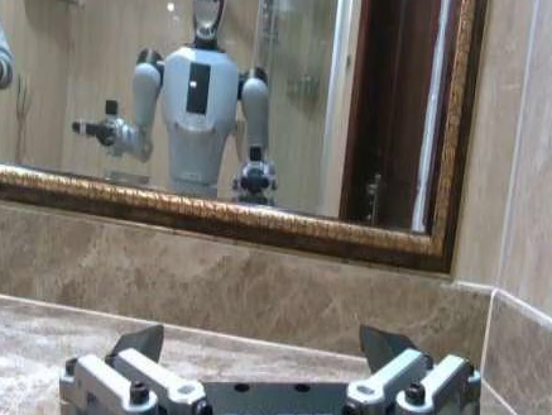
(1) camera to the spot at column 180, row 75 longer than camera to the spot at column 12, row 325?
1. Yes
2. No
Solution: 1
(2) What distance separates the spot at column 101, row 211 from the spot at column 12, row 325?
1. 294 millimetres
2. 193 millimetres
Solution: 2
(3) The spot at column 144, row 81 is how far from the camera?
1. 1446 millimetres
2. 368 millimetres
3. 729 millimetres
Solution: 1
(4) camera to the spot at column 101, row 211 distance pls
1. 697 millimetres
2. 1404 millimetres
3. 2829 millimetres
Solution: 1
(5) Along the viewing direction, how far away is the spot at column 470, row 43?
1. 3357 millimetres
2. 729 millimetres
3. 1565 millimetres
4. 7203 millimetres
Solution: 2
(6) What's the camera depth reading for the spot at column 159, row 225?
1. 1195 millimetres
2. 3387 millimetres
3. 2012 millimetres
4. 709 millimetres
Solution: 4
